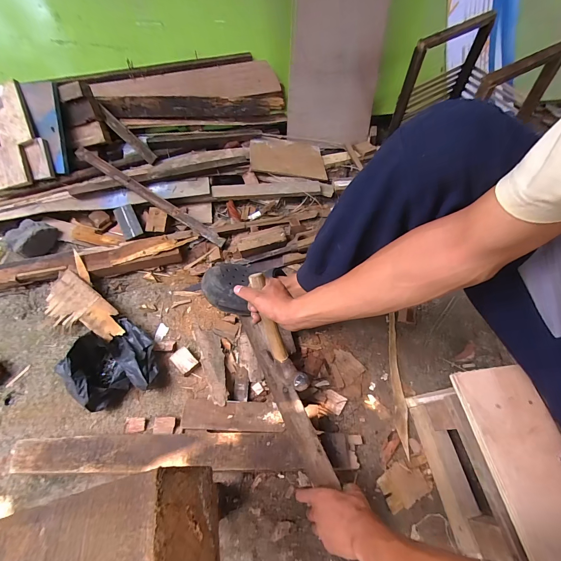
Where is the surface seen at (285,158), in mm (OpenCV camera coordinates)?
(18, -421, 1013)

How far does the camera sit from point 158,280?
815 mm

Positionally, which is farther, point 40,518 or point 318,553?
point 318,553

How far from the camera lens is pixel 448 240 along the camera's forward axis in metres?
0.308

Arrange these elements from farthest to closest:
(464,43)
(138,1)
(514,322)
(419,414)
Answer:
1. (464,43)
2. (138,1)
3. (419,414)
4. (514,322)

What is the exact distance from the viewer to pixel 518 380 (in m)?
0.438

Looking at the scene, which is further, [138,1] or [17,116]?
[138,1]

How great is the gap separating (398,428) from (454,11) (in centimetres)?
158.2

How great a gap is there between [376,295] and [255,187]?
0.688 meters

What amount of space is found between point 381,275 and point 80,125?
0.996 meters

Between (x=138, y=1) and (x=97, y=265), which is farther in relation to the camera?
(x=138, y=1)

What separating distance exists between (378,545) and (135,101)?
1.201 m

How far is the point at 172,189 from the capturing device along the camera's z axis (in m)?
0.901

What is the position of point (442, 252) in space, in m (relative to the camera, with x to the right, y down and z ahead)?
(0.173, -0.030, 0.314)

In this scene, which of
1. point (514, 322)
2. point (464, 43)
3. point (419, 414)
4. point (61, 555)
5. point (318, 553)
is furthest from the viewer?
point (464, 43)

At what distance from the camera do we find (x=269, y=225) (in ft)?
2.949

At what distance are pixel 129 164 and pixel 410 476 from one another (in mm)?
1116

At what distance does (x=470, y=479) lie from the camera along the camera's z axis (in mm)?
568

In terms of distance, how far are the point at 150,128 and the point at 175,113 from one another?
96mm

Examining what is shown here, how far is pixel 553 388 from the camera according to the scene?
0.354 m

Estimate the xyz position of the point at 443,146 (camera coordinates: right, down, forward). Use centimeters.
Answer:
(17.5, -14.4, 31.5)

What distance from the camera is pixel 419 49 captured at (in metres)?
0.864

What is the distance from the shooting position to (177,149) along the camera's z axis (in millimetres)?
970
